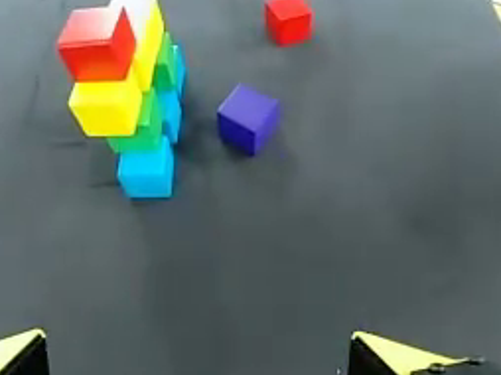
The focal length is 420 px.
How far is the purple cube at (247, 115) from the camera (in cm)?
29.2
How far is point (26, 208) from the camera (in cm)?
29.1
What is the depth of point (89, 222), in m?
0.28
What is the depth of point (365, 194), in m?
0.26
